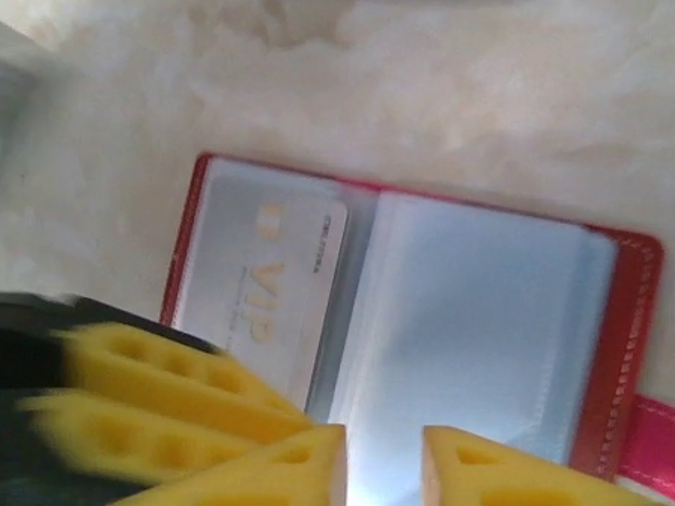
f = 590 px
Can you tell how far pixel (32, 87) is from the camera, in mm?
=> It's roughly 280 mm from the lens.
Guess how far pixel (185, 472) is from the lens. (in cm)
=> The camera is 11.7 cm from pixel (185, 472).
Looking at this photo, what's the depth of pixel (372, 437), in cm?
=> Depth: 17.3 cm.
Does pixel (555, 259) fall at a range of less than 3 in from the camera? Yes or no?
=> No.
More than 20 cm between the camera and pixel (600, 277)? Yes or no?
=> No.
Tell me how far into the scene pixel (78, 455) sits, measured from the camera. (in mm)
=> I'd estimate 104 mm.
